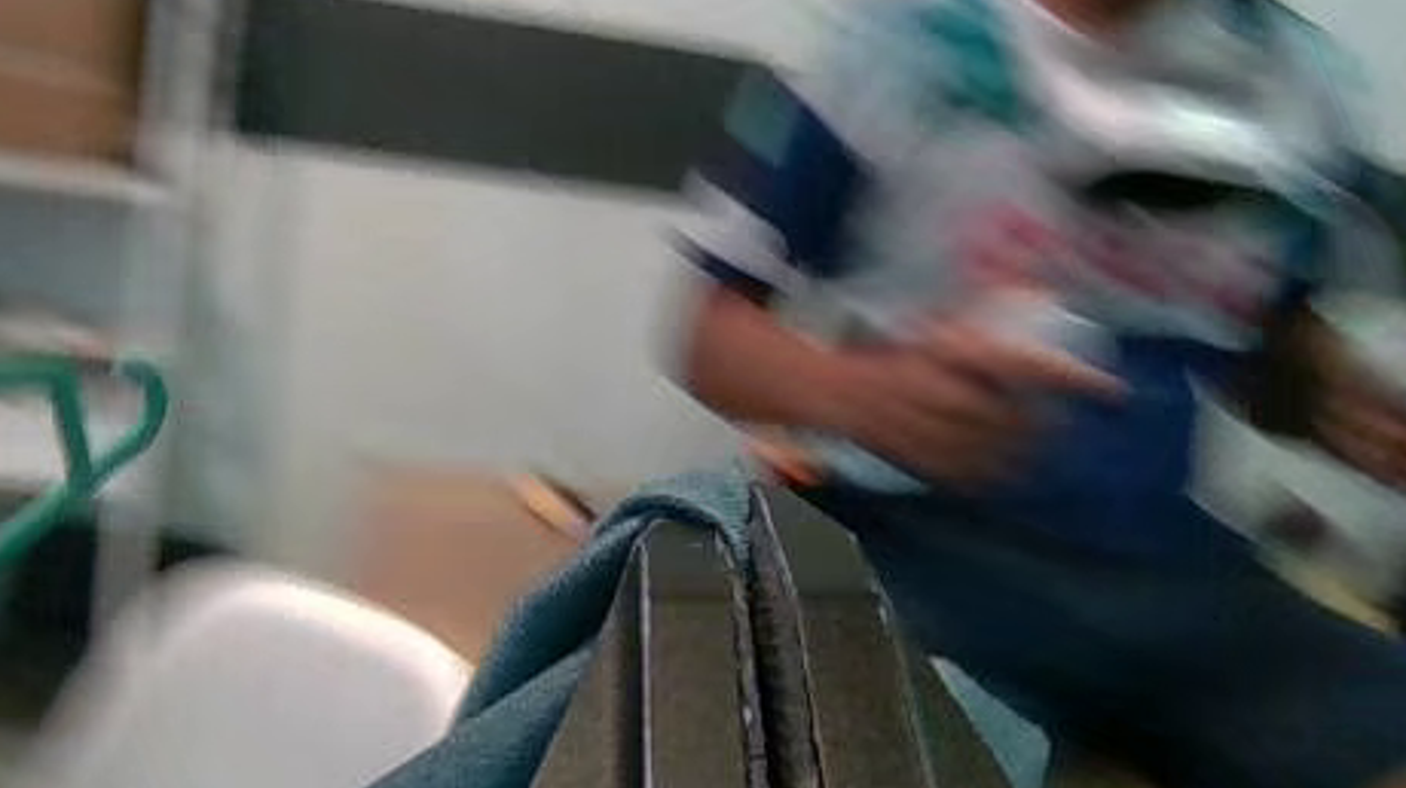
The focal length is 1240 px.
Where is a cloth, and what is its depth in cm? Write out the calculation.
Position in the image: (970, 154)
Edge pixels: (821, 65), (1262, 333)
Size in pixels = sqrt((1262 - 821)^2 + (333 - 65)^2) = 516 px
Real size ≈ 37.3 cm
Distance = focal length * real size / size in pixels = 1240 * 37.3 / 516 = 89.6 cm
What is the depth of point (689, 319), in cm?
93.3
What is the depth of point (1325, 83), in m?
0.896
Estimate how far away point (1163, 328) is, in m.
0.865
